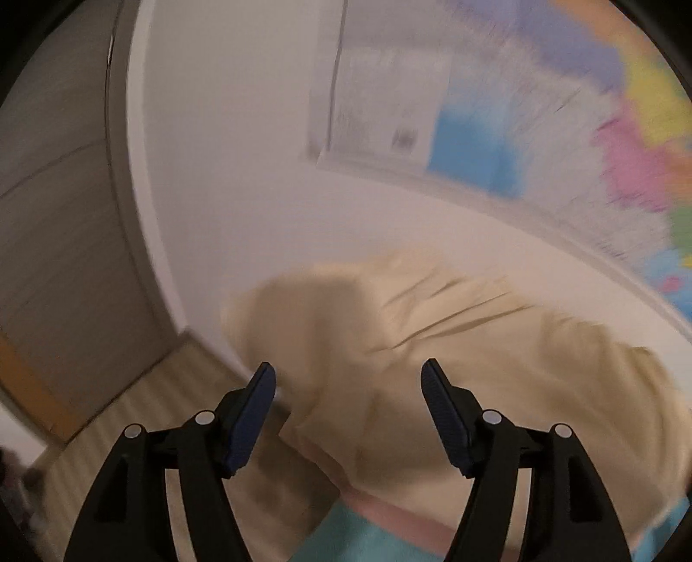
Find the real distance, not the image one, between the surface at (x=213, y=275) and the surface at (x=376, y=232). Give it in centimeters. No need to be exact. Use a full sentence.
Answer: The actual distance between the surface at (x=213, y=275) and the surface at (x=376, y=232) is close to 50 centimeters.
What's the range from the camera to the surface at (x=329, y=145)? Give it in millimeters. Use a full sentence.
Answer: Seen from the camera, the surface at (x=329, y=145) lies at a depth of 315 millimeters.
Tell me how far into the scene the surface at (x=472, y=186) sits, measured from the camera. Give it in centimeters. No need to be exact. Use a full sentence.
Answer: The camera sees the surface at (x=472, y=186) at a depth of 26 centimeters.
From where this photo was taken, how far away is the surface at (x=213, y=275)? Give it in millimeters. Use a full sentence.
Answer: Seen from the camera, the surface at (x=213, y=275) lies at a depth of 659 millimeters.
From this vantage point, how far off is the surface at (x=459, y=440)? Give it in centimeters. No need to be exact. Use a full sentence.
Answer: Looking through the camera, the surface at (x=459, y=440) is about 7 centimeters away.
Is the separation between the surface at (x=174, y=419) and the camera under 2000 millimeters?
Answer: Yes
